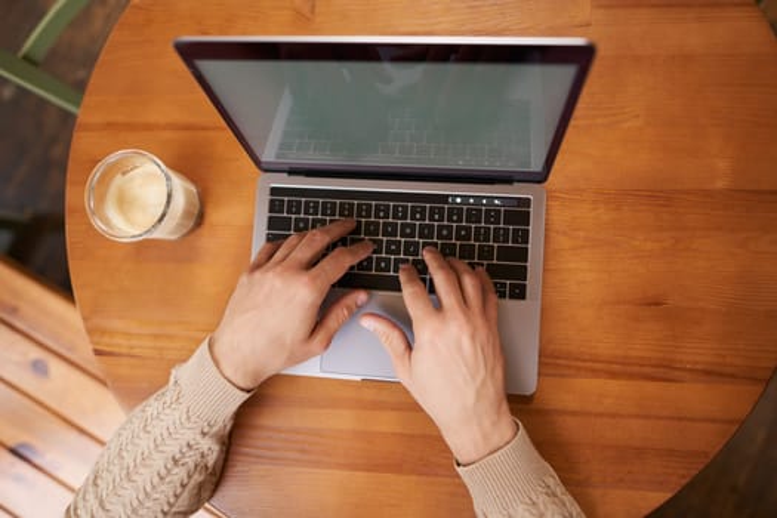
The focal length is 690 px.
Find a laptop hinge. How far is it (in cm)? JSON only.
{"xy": [400, 175], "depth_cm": 68.4}
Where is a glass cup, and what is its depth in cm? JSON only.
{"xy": [141, 199], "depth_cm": 71.0}
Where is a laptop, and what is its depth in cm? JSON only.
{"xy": [403, 162], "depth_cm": 66.3}
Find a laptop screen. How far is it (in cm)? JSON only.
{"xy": [395, 104], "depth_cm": 57.1}
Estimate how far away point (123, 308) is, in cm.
72.1
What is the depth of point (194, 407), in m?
0.65
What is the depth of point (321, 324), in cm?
65.9
